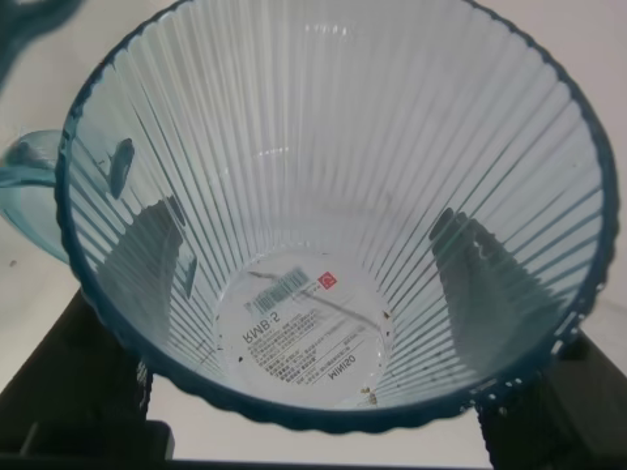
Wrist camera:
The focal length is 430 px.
What's the distance from my viewpoint to the point at (24,41)? Approx. 21.1 cm.
Does the camera see the point at (5,125) from a shorter distance than the point at (596,24)? Answer yes or no. Yes.
From the point at (77,42), how far is the point at (59,401)? Approx. 25.2 cm.
What distance is the point at (42,62) from the camera at? Approx. 22.6 cm.
